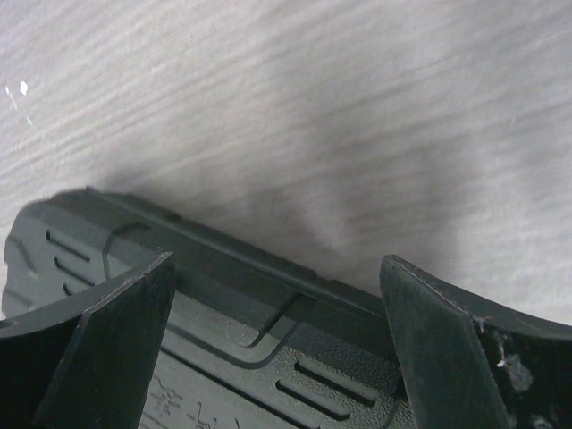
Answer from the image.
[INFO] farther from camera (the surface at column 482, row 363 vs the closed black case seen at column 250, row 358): The closed black case seen at column 250, row 358.
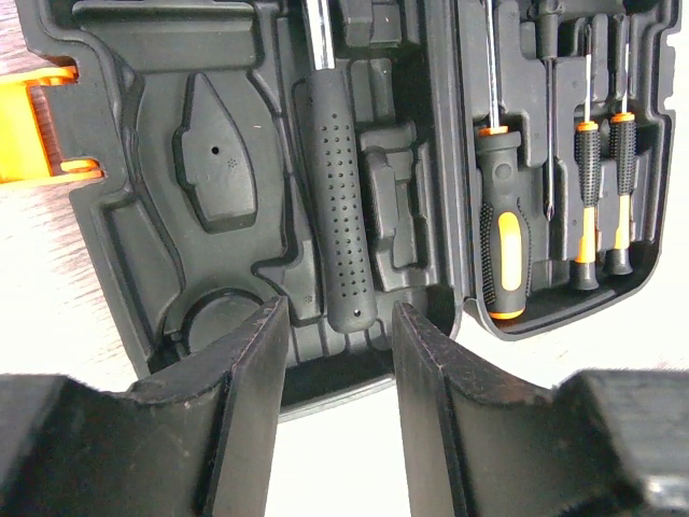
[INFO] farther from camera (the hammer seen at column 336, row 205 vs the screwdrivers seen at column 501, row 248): The screwdrivers.
